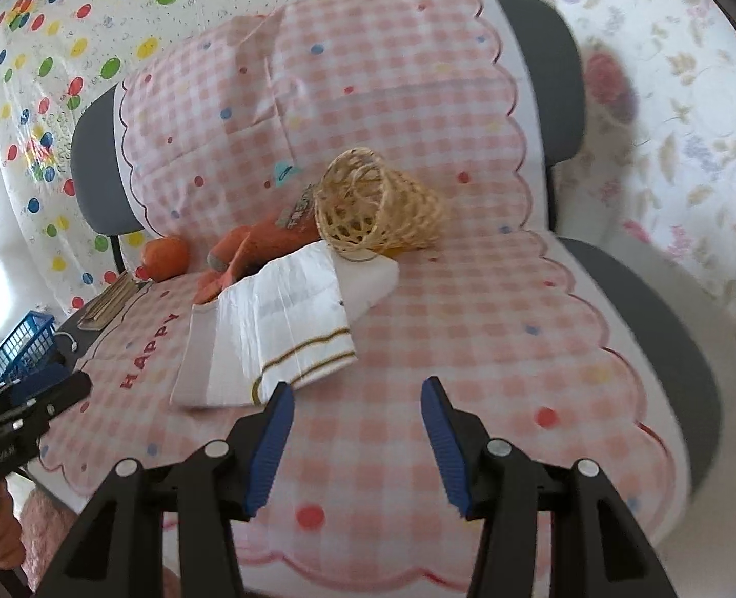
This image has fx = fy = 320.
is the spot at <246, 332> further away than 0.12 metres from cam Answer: yes
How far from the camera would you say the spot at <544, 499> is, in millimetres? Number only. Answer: 60
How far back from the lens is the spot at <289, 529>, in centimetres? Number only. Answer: 13.1
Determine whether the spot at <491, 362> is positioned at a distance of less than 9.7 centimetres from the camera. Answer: no
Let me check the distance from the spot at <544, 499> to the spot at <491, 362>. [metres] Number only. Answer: 0.151
